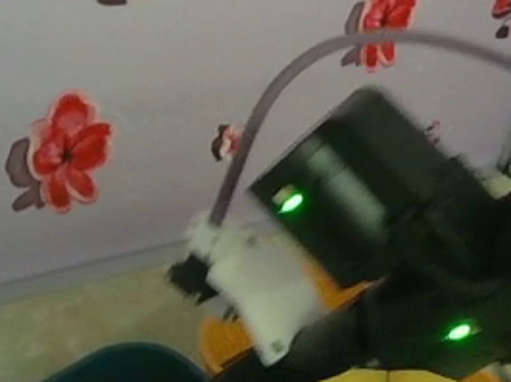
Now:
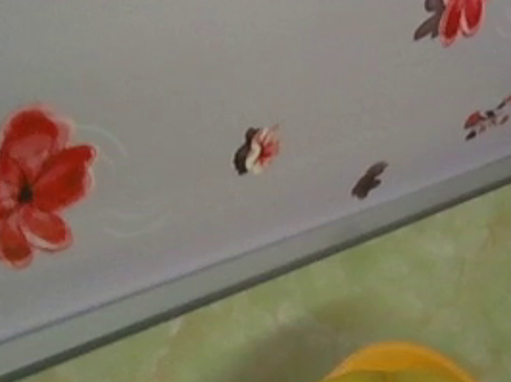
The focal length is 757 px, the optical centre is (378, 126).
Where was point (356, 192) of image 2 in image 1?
hidden
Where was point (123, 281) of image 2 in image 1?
[134, 238]
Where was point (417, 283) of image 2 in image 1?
hidden
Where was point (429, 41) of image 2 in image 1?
[354, 67]
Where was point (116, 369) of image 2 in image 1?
[124, 288]
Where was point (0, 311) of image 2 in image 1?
[48, 247]
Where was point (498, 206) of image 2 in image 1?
hidden
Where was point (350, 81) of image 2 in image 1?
[295, 94]
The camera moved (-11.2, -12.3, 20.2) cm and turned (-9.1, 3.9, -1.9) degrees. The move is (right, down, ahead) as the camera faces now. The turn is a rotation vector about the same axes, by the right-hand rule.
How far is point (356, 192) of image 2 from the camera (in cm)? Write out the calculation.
Same point in image 1: hidden, so can't triangulate
Depth by eye ≈ 64.4 cm
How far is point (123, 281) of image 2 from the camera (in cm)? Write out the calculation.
Same point in image 1: (134, 238)
Lens distortion: small
Corrected for the turn = (134, 238) rotated by (9.1, -3.9, 1.9) degrees = (77, 109)
Disparity in y = 109 - 281 = -172 px
Pixels from centre = 109 - 126 = -17 px
Depth = (focal length · move down - pixels from centre · move ahead) / disparity = (757 · (-12.3) - (-17) · 20.2) / (-172) = (-9311.1 - (-343.4)) / (-172) = -8967.7 / (-172) = 52.1 cm
